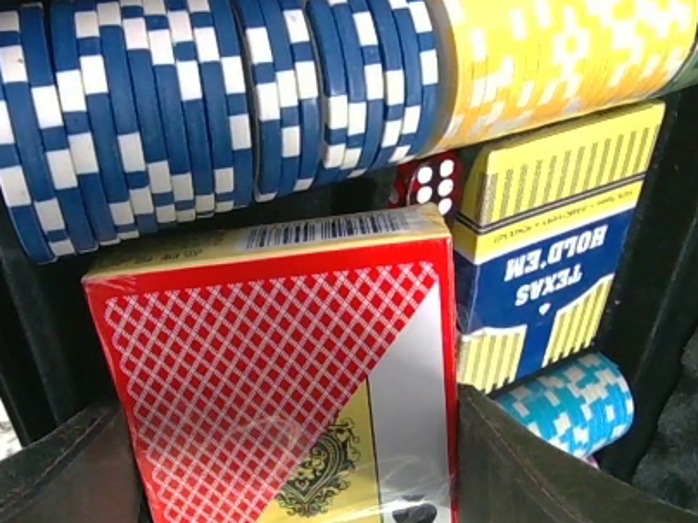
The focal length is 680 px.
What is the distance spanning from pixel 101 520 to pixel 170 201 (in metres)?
0.05

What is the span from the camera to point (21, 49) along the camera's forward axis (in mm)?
93

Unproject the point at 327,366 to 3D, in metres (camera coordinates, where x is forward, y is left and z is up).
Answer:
(0.124, 0.004, -0.019)

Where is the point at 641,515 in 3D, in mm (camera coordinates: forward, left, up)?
(74, -32, -28)

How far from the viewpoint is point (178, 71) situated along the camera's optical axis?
102 mm

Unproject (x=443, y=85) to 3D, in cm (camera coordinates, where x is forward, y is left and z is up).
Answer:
(12.5, -1.7, 3.1)

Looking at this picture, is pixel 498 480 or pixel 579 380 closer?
pixel 498 480

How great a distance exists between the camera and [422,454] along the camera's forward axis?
0.13 meters

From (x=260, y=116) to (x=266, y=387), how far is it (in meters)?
0.05

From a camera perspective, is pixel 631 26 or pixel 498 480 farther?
pixel 631 26

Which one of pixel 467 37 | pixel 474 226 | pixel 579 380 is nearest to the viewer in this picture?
pixel 467 37

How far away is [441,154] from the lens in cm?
16.2

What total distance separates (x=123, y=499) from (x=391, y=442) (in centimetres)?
5.1

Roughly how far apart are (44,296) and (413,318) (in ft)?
0.21

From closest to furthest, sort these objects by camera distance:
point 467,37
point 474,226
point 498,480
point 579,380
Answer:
point 498,480
point 467,37
point 474,226
point 579,380

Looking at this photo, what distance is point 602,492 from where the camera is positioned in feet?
0.27

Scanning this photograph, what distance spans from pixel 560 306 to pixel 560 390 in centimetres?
3.7

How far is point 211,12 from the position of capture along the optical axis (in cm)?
10.6

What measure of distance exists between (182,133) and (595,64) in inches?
3.43

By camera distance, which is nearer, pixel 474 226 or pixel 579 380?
pixel 474 226

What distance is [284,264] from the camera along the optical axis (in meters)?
0.12

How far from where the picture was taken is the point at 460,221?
185mm

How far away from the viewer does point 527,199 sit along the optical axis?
0.605 ft
